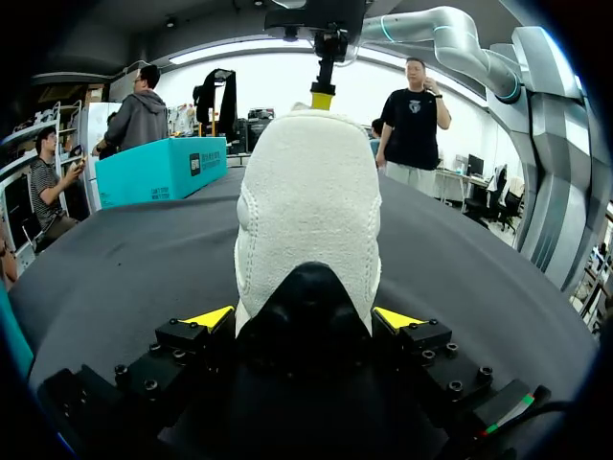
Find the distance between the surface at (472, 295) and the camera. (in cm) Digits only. 14.0
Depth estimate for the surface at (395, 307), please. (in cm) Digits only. 13.9
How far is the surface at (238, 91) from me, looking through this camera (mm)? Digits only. 2418
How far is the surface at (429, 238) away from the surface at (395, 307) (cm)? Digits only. 16.7
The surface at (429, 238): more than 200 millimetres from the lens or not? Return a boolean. True
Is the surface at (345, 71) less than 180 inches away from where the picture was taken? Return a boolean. True
